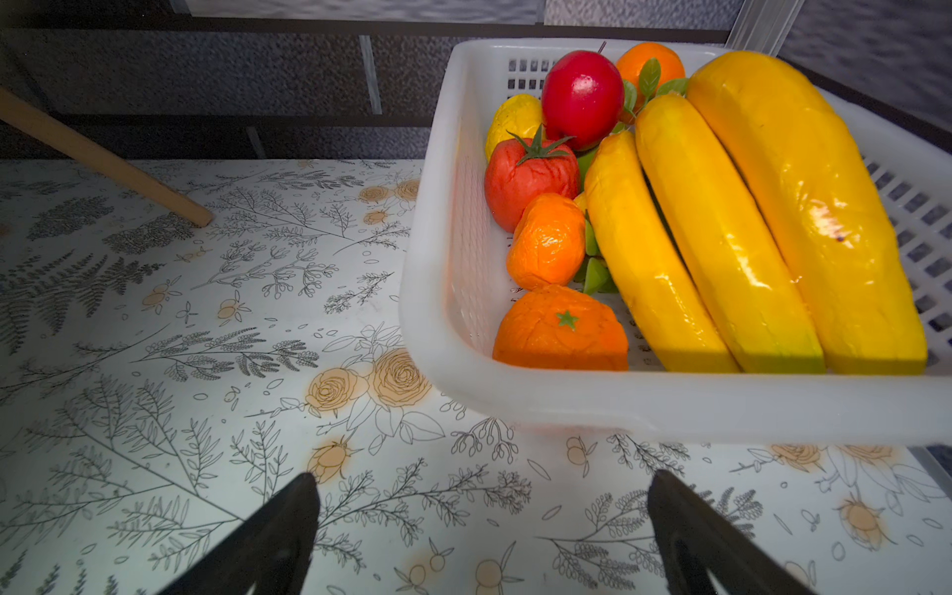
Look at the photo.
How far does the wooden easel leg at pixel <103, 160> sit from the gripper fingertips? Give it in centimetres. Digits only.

32.8

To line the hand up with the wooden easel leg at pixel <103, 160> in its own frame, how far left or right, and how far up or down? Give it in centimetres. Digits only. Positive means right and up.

[-26.5, 6.5]

